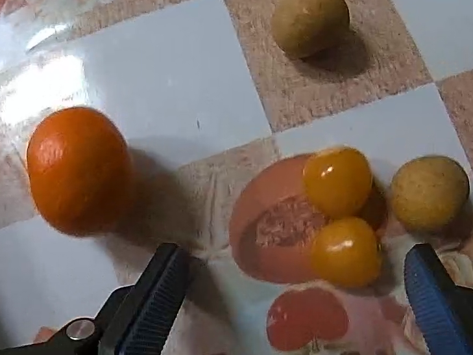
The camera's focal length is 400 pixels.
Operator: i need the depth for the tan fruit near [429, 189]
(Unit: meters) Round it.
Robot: Approximately 0.11 meters.
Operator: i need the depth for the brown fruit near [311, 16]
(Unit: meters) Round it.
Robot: Approximately 0.13 meters.
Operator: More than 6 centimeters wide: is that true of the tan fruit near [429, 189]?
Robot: No.
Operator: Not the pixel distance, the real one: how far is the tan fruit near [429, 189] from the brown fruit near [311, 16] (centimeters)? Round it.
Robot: About 7 centimeters, straight-line.
